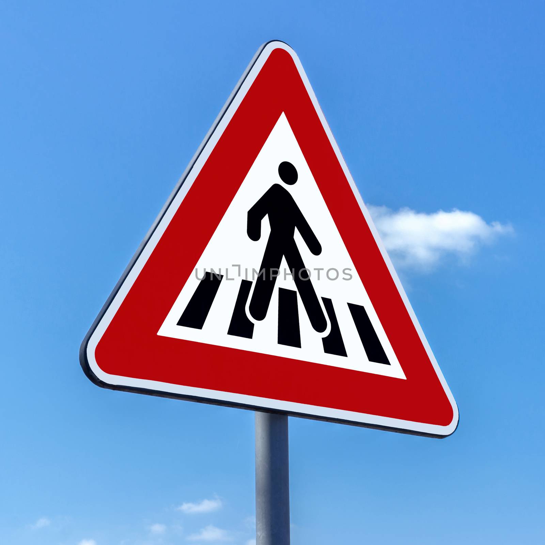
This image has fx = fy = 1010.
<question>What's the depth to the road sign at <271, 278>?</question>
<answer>Roughly 6.9 ft.</answer>
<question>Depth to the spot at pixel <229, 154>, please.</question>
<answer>Roughly 7.1 ft.</answer>
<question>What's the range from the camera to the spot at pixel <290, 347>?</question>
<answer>Roughly 6.8 ft.</answer>
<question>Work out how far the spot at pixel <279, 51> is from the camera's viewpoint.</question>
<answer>Roughly 7.6 ft.</answer>
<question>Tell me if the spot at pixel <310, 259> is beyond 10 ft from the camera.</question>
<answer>No.</answer>
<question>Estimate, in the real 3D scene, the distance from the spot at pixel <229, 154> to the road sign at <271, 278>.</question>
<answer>Roughly 0.9 ft.</answer>
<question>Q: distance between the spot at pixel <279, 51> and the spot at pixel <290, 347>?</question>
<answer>Roughly 2.3 ft.</answer>
